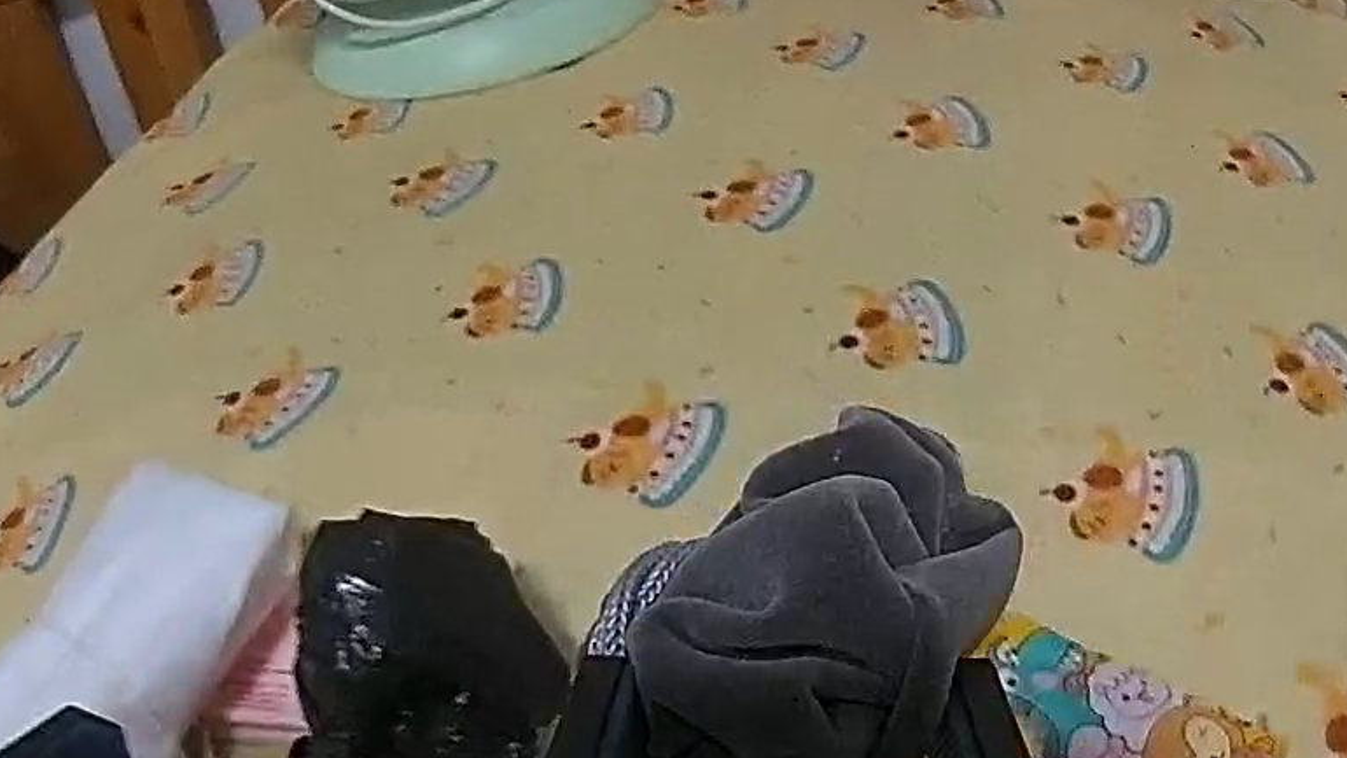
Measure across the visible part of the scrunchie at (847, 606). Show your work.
Actual size ≈ 3.2 cm
Edge pixels: (698, 539), (925, 757)
Size in the image = √((925 - 698)² + (757 - 539)²) = 315 px
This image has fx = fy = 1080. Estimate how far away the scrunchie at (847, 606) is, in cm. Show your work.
Depth = focal length × actual size / size in the image = 1080 × 3.2 / 315 = 11.0 cm
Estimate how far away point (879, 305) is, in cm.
30.0
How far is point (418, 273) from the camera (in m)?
0.329
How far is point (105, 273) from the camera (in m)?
0.348
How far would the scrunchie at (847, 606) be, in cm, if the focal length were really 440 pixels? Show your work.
Depth = focal length × actual size / size in the image = 440 × 3.2 / 315 = 4.5 cm
